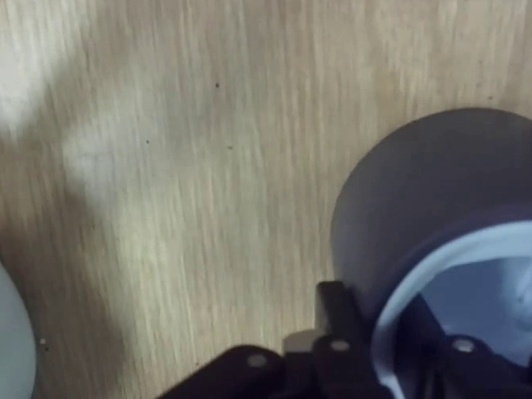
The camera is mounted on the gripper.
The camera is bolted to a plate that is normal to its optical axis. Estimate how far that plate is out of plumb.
Around 69°.

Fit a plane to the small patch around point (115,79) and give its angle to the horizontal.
Around 0°.

